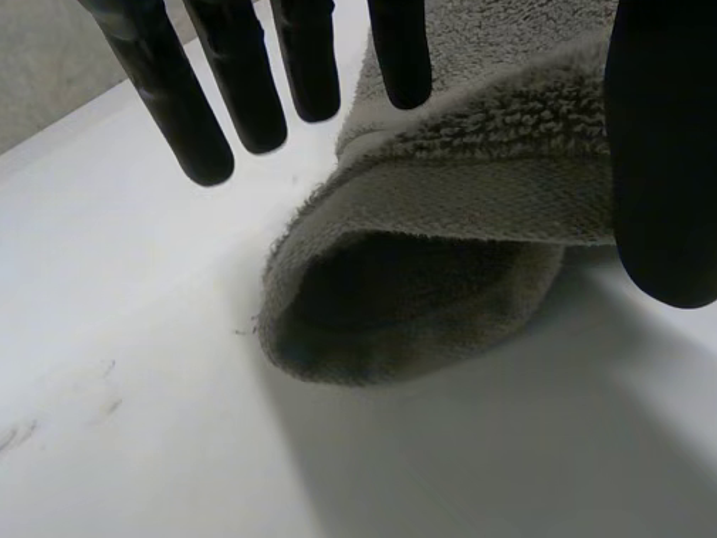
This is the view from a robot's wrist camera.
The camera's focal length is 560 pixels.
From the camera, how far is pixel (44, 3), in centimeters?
62.6cm

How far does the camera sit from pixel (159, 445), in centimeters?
17.3cm

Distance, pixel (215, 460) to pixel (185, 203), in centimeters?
17.5cm

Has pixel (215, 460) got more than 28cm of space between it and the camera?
No

